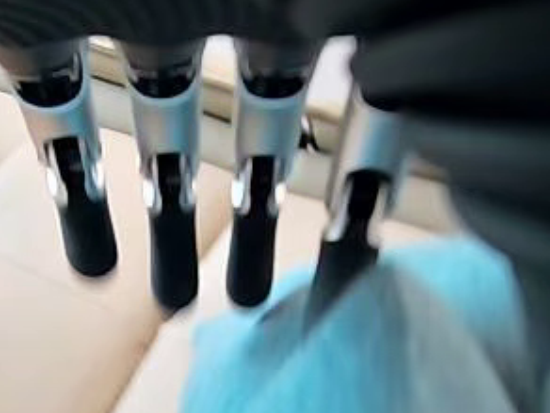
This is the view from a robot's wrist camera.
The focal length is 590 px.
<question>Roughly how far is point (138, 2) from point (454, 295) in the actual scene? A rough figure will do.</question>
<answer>Around 3 inches.</answer>
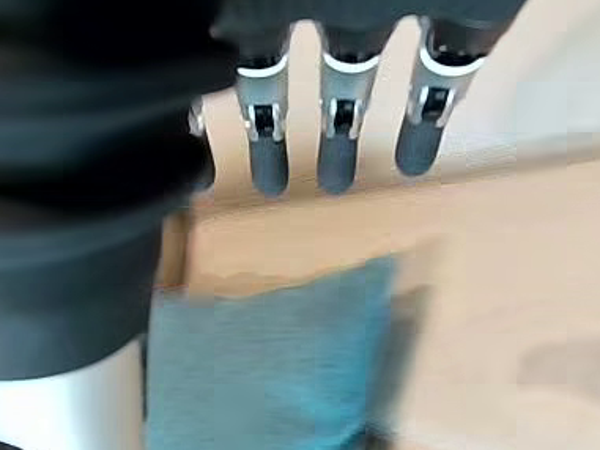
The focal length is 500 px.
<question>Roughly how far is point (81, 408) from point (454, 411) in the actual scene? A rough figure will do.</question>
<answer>Around 11 inches.</answer>
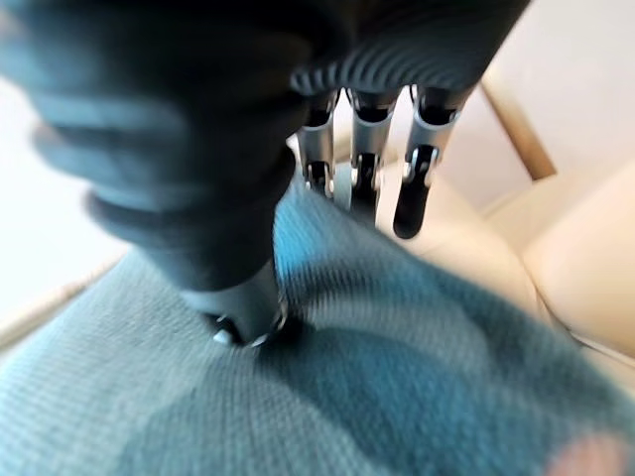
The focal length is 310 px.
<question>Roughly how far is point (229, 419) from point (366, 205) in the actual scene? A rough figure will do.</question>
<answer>Around 5 inches.</answer>
